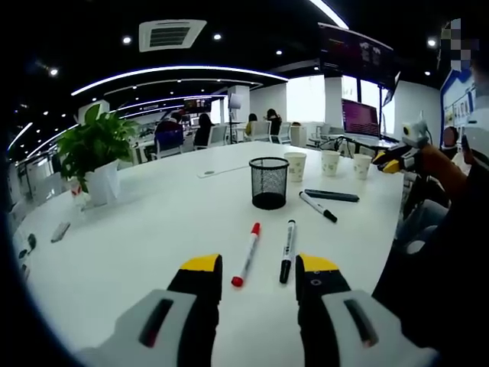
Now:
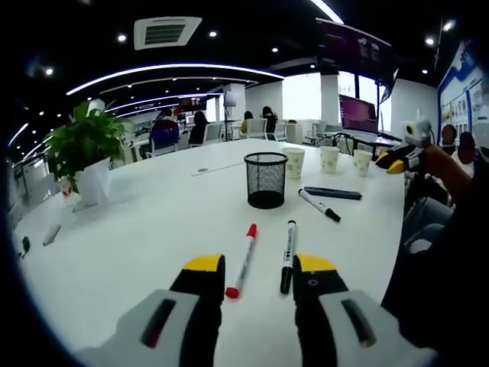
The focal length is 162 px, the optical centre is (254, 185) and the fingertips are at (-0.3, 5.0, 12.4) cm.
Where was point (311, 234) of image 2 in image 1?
[309, 233]
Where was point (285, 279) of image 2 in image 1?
[284, 271]
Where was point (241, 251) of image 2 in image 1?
[246, 247]
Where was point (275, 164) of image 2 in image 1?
[277, 168]
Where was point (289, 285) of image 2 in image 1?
[288, 277]
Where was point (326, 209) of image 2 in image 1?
[324, 210]
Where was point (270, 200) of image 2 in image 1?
[273, 201]
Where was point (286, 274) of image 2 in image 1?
[285, 266]
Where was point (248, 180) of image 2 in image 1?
[253, 183]
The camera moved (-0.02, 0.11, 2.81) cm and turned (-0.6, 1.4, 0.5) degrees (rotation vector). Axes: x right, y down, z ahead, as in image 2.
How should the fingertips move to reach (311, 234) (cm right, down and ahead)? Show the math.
Match in image 1: (309, 233)
Lens distortion: small
Corrected for the turn = (309, 233) rotated by (0.6, -1.4, -0.5) degrees = (305, 230)
Disparity in x = 305 - 311 = -6 px, too small to triangulate
Depth ≈ 24.8 cm
Right of the camera ≈ 9.4 cm
Down from the camera ≈ 8.1 cm
From the fingertips = (right, down, depth) - fingertips = (9.4, 8.1, 24.8) - (-0.3, 5.0, 12.4) = (9.7, 3.1, 12.4) cm
Between the fingers? no
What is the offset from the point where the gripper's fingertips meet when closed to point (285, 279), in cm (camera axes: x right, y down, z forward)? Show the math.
Match in image 1: (284, 271)
Lens distortion: too large to triangulate
Depth ≈ 16.3 cm
Right of the camera ≈ 3.6 cm
Down from the camera ≈ 10.9 cm
From the fingertips = (right, down, depth) - fingertips = (3.6, 10.9, 16.3) - (-0.3, 5.0, 12.4) = (3.9, 5.9, 3.9) cm
Between the fingers? no
